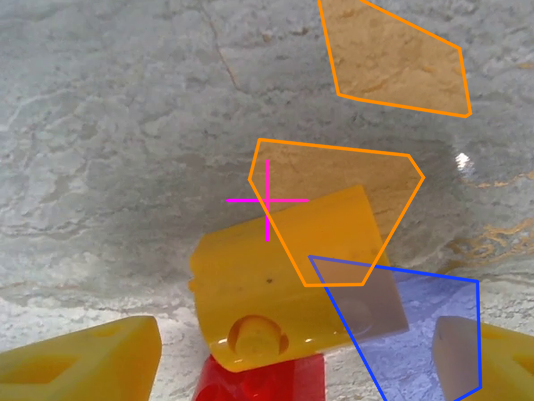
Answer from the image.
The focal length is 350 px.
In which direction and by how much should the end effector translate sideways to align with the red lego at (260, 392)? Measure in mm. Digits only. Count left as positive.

+9

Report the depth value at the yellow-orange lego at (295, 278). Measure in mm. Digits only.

73

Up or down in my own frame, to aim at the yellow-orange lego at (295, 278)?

up

